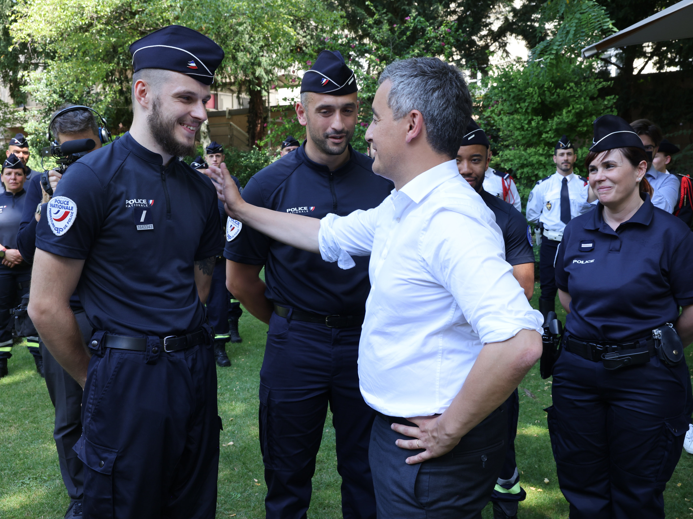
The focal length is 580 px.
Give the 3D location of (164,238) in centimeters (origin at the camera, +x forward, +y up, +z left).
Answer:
(239, 9, 75)

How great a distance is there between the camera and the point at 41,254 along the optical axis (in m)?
2.22

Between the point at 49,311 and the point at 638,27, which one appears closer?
the point at 49,311

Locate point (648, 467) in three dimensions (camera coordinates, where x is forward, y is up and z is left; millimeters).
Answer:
(2829, -1036, -1506)

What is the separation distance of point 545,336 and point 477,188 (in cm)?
97

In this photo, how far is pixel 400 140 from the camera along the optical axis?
1.87m

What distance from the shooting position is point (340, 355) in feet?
9.21

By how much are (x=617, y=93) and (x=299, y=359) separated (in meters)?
16.1

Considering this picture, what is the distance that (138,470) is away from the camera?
2.28 metres

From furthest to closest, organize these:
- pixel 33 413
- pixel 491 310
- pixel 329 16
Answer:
1. pixel 329 16
2. pixel 33 413
3. pixel 491 310

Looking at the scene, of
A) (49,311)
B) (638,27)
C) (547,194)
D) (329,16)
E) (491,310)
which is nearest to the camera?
(491,310)

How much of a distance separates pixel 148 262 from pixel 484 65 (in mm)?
19145

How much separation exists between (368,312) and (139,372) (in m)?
0.99

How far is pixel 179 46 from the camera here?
7.73ft

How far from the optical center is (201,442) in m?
2.52

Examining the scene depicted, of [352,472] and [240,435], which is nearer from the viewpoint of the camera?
[352,472]

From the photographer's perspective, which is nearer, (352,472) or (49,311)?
(49,311)

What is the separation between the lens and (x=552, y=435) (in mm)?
3225

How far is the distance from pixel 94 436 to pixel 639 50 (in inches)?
677

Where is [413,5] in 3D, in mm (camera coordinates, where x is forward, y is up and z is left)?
(17925, 7890, -2096)

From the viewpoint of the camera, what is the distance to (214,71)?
2.50 metres

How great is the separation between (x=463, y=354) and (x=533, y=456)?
10.1 feet

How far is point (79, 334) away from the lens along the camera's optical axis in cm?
244
